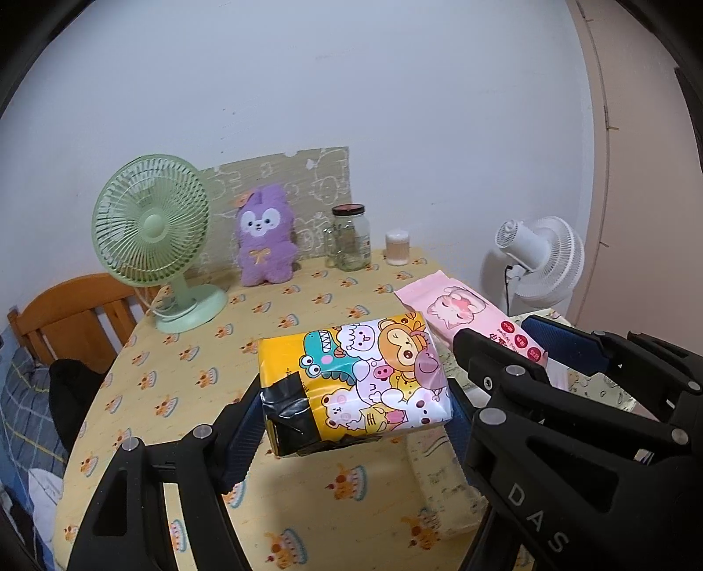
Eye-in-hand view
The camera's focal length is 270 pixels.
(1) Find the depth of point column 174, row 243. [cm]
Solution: 35.2 cm.
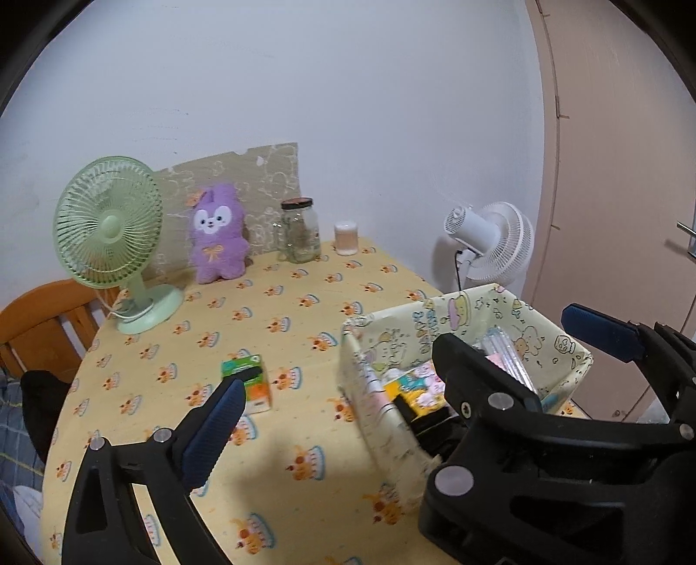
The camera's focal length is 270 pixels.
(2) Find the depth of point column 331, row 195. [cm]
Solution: 67.1 cm.
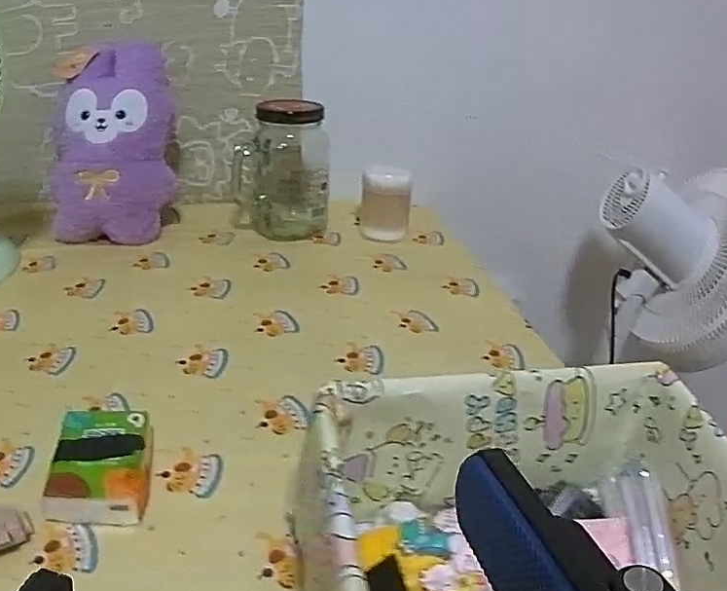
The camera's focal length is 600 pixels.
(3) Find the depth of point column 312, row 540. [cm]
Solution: 21.9 cm.
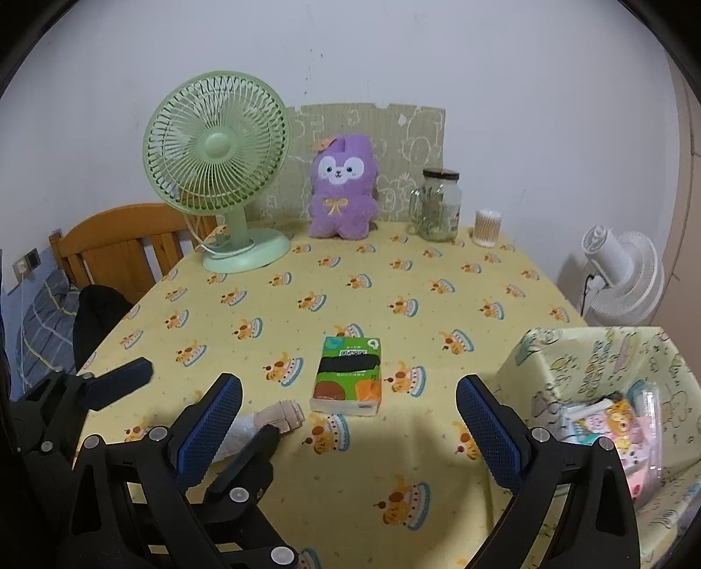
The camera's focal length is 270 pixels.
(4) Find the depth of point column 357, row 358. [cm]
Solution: 22.8 cm.
